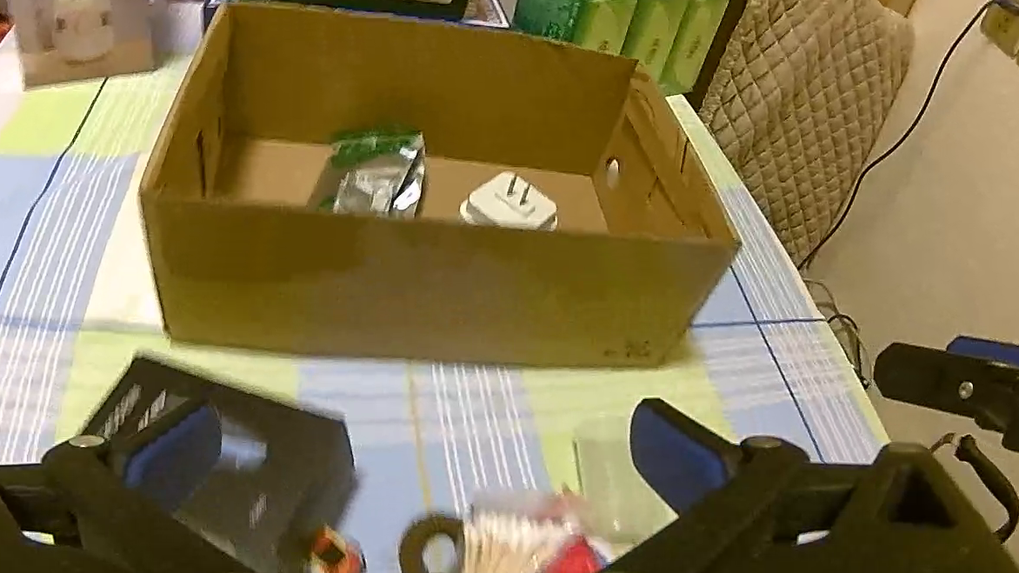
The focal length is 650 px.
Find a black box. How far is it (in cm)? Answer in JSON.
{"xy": [263, 480], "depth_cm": 26.8}
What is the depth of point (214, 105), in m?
0.442
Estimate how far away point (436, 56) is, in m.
0.473
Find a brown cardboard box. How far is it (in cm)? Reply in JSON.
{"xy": [428, 289], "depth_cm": 34.7}
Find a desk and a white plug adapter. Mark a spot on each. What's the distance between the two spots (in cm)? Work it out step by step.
Desk: at (36, 236), depth ≈ 40.8 cm
White plug adapter: at (508, 206), depth ≈ 47.6 cm
Offset in the image plane ≈ 34.1 cm
Depth offset = 47.6 - 40.8 = 6.8 cm
Straight-line distance = √(offset in the image plane² + depth offset²) = √(34.1² + 6.8²) = 34.8 cm
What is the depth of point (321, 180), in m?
0.484
